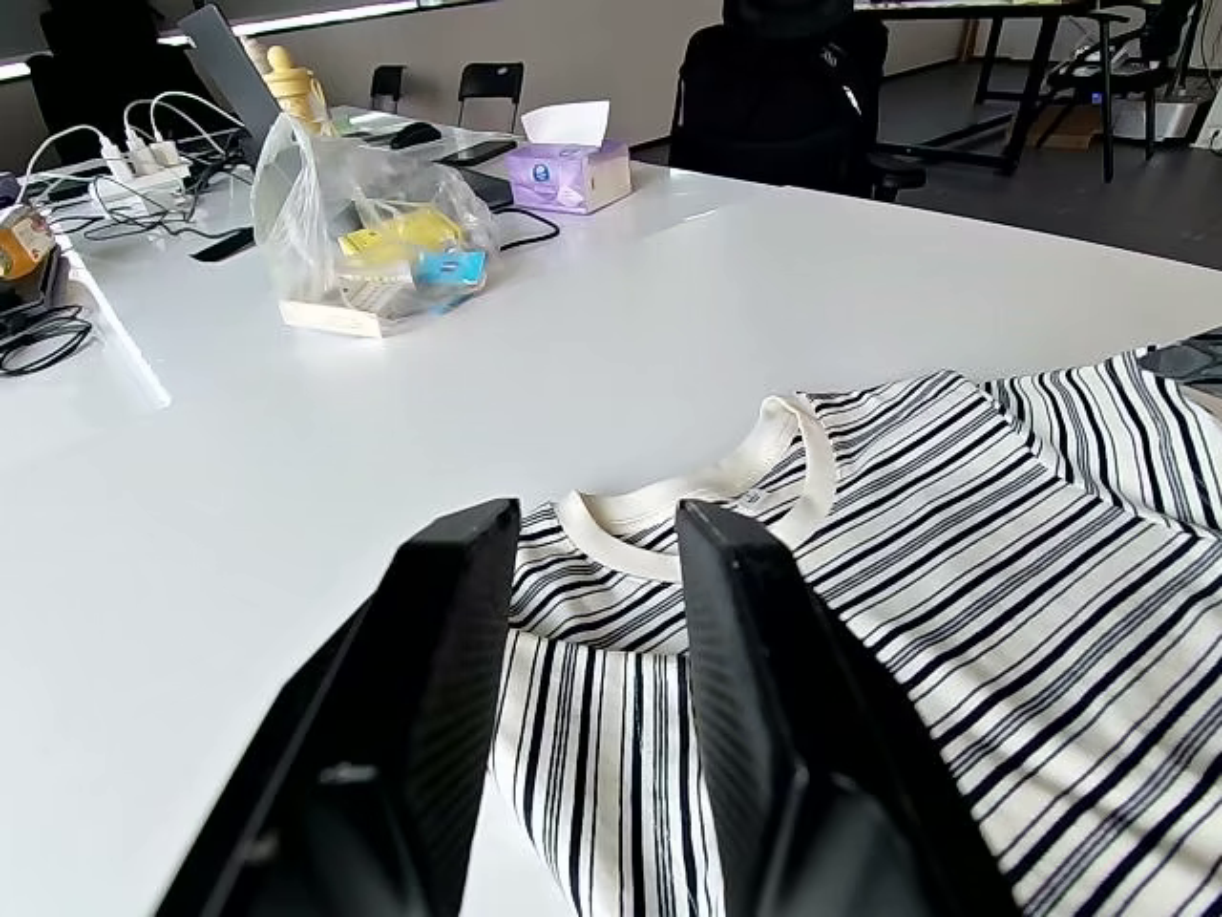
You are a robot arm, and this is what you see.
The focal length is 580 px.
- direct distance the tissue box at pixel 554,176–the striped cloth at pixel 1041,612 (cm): 66.6
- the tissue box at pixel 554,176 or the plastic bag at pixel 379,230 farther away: tissue box
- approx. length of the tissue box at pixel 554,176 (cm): 14.7
